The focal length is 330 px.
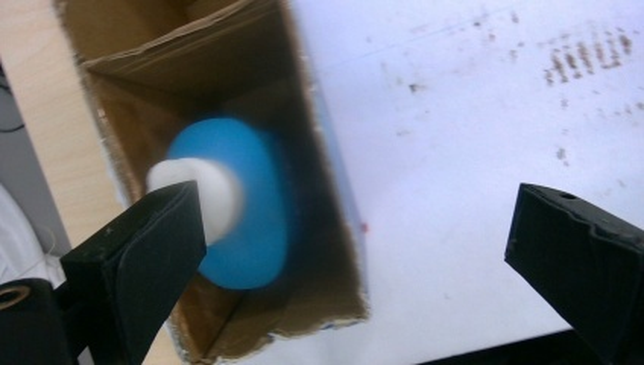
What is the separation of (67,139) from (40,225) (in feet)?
3.40

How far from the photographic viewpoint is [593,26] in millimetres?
280

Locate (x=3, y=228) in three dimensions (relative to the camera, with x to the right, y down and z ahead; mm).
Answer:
(-1030, 148, 1059)

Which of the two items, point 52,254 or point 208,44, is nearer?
point 208,44

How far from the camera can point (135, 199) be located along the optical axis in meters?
0.16

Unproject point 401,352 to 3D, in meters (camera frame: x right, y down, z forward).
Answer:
(0.079, 0.167, 0.325)

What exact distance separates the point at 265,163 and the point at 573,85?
293 millimetres

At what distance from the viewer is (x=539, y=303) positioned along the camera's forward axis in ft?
1.02

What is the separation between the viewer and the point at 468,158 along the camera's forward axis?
299 millimetres

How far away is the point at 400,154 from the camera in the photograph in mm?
303

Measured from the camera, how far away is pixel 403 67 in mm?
295

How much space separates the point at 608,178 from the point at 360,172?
22.1 cm

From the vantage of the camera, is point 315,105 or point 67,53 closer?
point 315,105

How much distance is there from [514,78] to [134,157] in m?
0.30

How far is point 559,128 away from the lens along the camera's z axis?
0.29 metres

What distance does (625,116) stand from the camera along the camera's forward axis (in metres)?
0.29

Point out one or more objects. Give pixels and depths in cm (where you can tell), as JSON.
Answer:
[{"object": "blurred blue bottle", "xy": [236, 206], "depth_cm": 11.5}, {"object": "open blue cardboard box", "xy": [304, 251]}, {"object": "white cap", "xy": [202, 189]}]

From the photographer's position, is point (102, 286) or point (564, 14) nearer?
point (102, 286)
